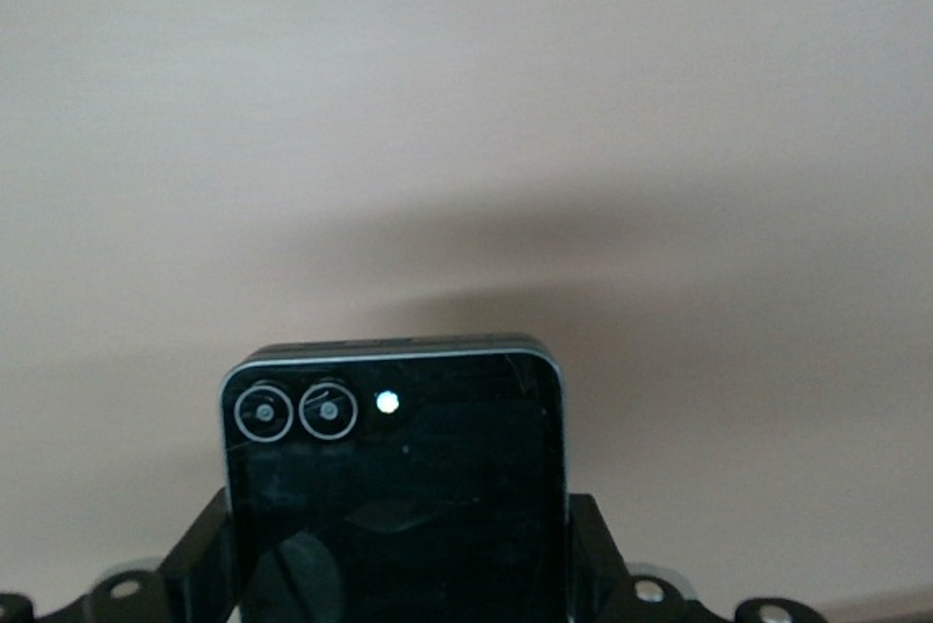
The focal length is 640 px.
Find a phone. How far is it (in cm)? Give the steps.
Position in the image: (399, 493)
Endpoints: (231, 508), (566, 495)
Size in the image = √((566 - 231)² + (508 - 495)²) = 335 px
True size ≈ 7.4 cm
Distance = focal length × true size / size in the image = 640 × 7.4 / 335 = 14.1 cm
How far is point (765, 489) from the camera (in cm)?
29.7
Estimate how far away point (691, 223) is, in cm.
27.0
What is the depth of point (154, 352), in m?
0.27
